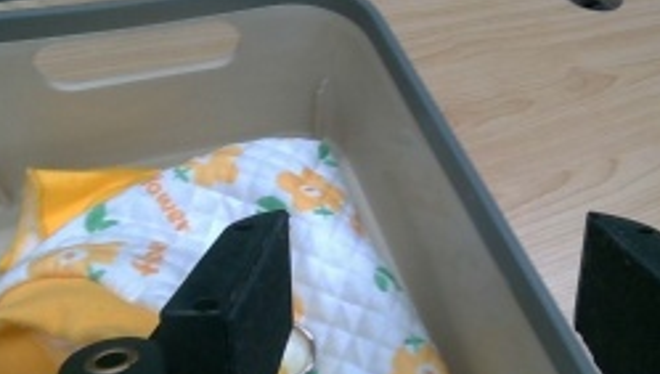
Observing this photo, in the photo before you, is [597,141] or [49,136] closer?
[49,136]

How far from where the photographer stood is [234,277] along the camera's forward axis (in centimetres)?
8.0

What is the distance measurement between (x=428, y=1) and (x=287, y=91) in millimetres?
166

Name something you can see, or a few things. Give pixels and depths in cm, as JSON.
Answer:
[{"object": "cloth", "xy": [377, 343], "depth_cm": 21.2}]

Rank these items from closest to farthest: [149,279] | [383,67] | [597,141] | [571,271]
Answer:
1. [149,279]
2. [383,67]
3. [571,271]
4. [597,141]

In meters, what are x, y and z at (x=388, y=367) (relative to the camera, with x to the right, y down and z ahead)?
(0.022, 0.066, 0.207)

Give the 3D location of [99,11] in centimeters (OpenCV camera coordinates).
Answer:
(-9.2, -7.0, 24.4)

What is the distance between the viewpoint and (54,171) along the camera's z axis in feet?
0.926

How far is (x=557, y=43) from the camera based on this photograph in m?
0.384

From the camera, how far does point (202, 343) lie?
0.234 ft

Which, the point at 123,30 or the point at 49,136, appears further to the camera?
the point at 49,136

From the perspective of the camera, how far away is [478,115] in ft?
1.106

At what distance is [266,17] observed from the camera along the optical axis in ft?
0.869

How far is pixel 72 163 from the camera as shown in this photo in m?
0.283

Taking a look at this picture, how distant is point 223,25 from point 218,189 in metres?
0.080

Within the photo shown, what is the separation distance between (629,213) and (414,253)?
0.135 m

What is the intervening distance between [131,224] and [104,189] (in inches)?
1.54

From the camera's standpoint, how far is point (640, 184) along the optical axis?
12.10 inches
